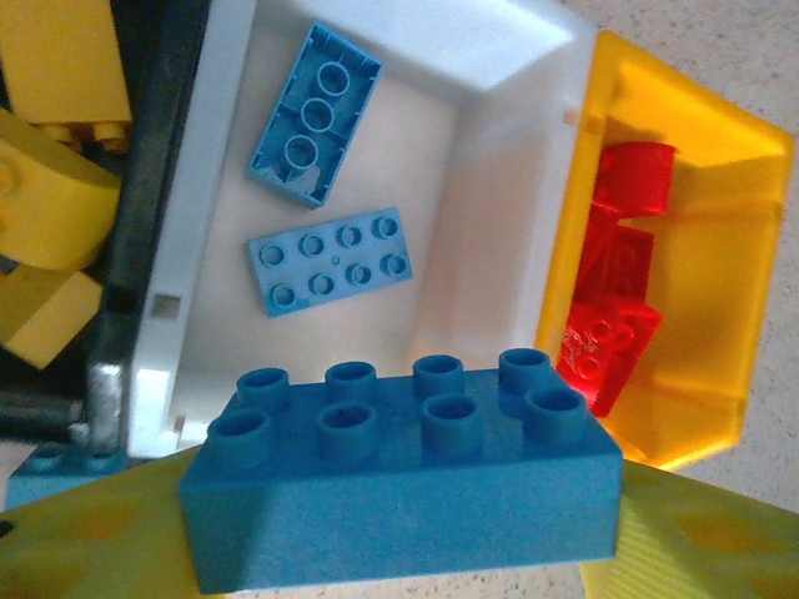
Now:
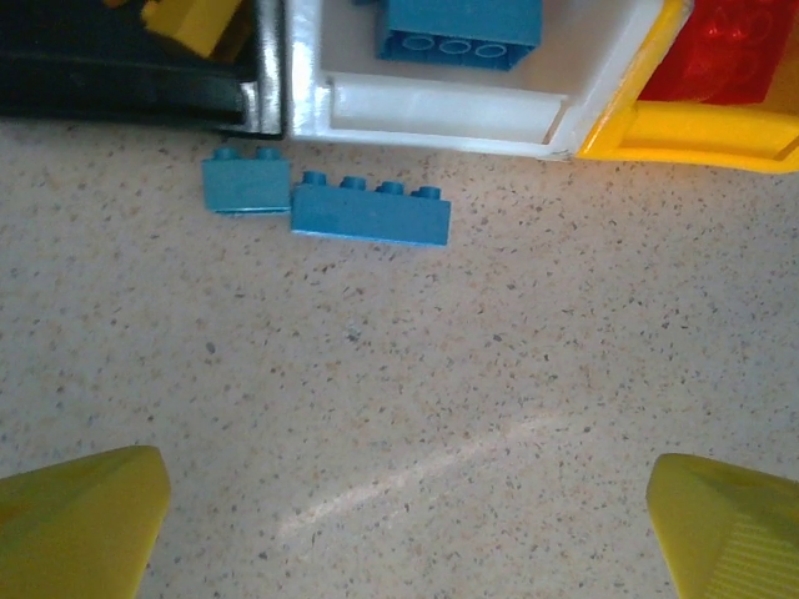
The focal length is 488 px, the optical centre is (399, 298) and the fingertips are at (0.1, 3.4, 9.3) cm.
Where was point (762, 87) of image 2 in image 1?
[608, 405]
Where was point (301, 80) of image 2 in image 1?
[143, 425]
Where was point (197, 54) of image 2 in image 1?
[31, 366]
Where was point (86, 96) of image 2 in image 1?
out of view
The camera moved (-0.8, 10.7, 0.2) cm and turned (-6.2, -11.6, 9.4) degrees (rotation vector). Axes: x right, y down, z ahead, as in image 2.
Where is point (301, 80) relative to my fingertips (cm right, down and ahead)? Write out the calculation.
Same point in image 1: (143, 425)
Lens distortion: small
With the camera's turn undone = (143, 425) rotated by (6.2, 11.6, -9.4) degrees = (280, 391)
Parallax in y = 391 - 80 = 311 px
Pixels from centre = 391 - 298 = 93 px
Depth = (focal length * move down - pixels from centre * move ahead) / parallax = (488 * 10.7 - 93 * 0.2) / 311 = (5221.6 - 18.6) / 311 = 5203 / 311 = 16.7 cm
Right of the camera = (x - centre x) * depth / focal length = (301 - 399) * 16.7 / 488 = -3.4 cm
Down from the camera = (y - centre y) * depth / focal length = (80 - 298) * 16.7 / 488 = -7.5 cm
From the fingertips = (right, down, depth) - fingertips = (-3.4, -7.5, 16.7) - (0.1, 3.4, 9.3) = (-3.5, -10.9, 7.4) cm
Between the fingers? no
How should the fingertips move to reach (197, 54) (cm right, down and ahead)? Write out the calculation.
Same point in image 1: (31, 366)
Lens distortion: small
With the camera's turn undone = (31, 366) rotated by (6.2, 11.6, -9.4) degrees = (180, 352)
Parallax in y = 352 - 54 = 298 px
Pixels from centre = 352 - 298 = 54 px
Depth = (focal length * move down - pixels from centre * move ahead) / parallax = (488 * 10.7 - 54 * 0.2) / 298 = (5221.6 - 10.8) / 298 = 5210.8 / 298 = 17.5 cm
Right of the camera ≈ -7.3 cm
Down from the camera ≈ -8.9 cm
From the fingertips = (right, down, depth) - fingertips = (-7.3, -8.9, 17.5) - (0.1, 3.4, 9.3) = (-7.4, -12.3, 8.2) cm
Between the fingers? no
